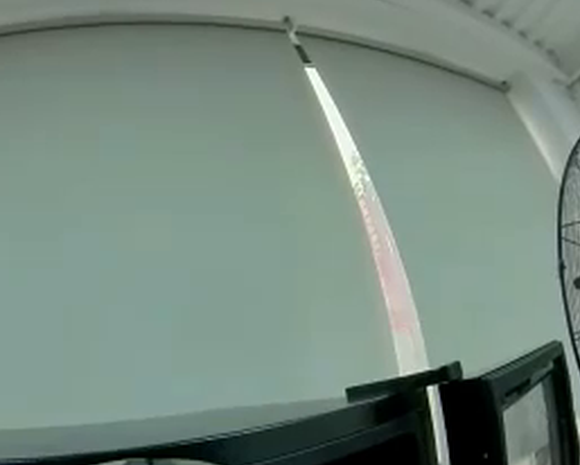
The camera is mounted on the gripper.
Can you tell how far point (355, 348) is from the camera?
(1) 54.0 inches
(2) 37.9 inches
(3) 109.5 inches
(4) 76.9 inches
2
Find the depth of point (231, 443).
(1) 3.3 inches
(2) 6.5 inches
2
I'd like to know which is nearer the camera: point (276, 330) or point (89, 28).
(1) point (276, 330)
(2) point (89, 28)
1
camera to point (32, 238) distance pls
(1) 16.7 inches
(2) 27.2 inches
2
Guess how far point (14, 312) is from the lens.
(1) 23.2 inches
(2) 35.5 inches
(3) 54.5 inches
1
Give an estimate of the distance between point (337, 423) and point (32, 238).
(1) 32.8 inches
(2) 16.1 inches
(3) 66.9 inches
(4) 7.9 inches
1
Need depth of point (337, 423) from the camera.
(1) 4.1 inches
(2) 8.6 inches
2
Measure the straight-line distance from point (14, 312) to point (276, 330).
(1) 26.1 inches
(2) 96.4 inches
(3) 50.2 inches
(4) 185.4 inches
1
